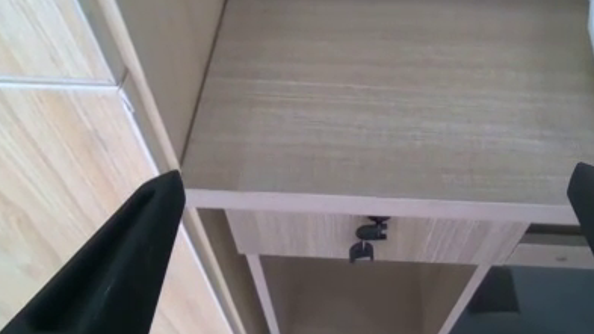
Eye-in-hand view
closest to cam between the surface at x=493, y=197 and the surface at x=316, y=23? surface at x=493, y=197
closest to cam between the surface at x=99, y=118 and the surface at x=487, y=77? surface at x=99, y=118
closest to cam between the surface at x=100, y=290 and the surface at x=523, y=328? surface at x=100, y=290
